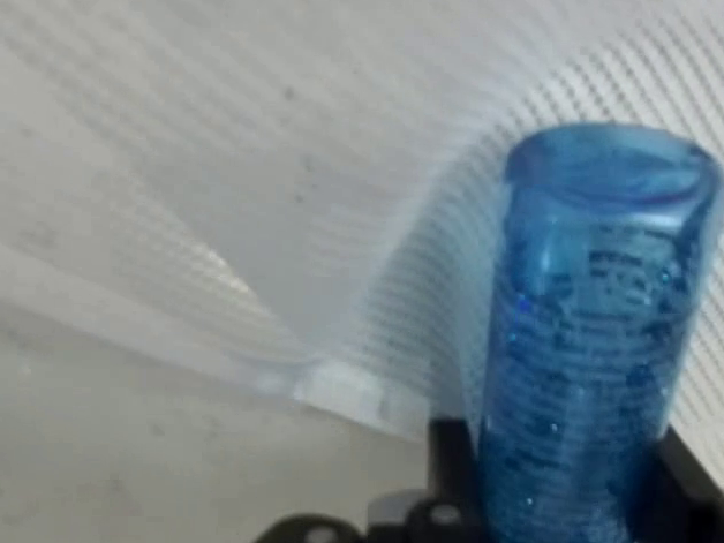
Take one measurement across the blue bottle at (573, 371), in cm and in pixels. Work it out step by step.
True span ≈ 3.0 cm
Edge pixels: (488, 349), (670, 397)
Apparent span = √((670 - 488)² + (397 - 349)²) = 188 px
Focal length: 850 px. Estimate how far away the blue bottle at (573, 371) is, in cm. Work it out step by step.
Depth = focal length · true span / apparent span = 850 · 3.0 / 188 = 13.6 cm
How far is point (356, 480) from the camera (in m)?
0.18
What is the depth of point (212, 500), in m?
0.18
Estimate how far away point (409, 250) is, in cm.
14.8
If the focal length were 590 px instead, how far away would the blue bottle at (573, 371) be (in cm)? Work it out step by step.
Depth = focal length · true span / apparent span = 590 · 3.0 / 188 = 9.4 cm
